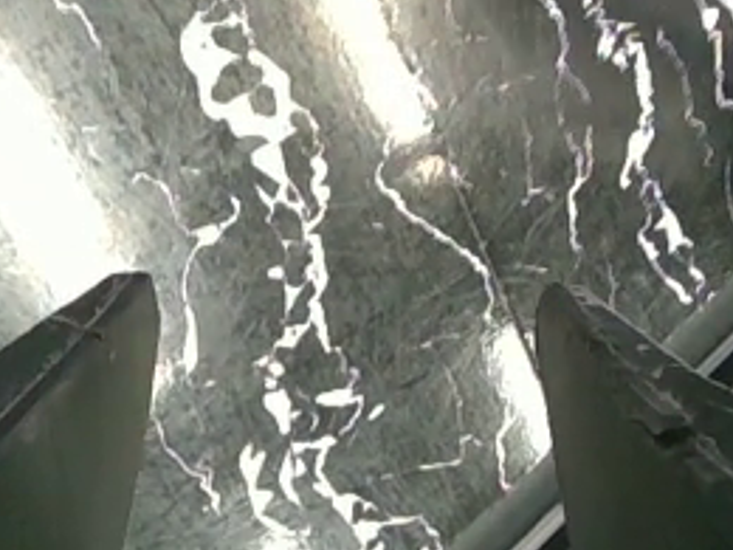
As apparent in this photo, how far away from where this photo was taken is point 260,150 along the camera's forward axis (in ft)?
1.02

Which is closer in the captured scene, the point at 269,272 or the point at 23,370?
the point at 23,370

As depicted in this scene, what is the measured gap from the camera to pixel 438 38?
1.098 ft

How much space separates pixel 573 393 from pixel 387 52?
208 millimetres

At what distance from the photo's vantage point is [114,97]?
283 millimetres

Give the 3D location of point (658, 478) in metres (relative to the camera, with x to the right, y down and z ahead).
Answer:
(0.025, 0.017, 0.098)

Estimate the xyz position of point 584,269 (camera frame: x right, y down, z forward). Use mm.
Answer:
(77, -3, 393)

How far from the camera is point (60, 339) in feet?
0.38

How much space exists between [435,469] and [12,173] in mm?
176

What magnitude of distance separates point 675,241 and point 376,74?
0.15 metres

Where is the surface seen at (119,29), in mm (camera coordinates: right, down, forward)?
(-64, -63, 279)

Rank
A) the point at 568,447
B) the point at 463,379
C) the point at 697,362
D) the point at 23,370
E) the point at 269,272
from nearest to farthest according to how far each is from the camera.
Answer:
1. the point at 23,370
2. the point at 568,447
3. the point at 269,272
4. the point at 463,379
5. the point at 697,362

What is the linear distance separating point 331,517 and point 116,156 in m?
0.14

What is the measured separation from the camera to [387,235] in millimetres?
342

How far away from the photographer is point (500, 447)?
39.0 cm

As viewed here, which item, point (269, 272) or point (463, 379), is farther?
point (463, 379)

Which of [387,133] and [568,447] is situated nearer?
[568,447]

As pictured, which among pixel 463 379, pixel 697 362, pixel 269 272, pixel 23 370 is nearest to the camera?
pixel 23 370

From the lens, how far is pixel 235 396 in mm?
326

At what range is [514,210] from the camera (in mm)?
368

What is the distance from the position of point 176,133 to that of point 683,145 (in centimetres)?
20.3

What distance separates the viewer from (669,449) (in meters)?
0.09

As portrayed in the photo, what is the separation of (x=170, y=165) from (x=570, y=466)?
0.603 ft
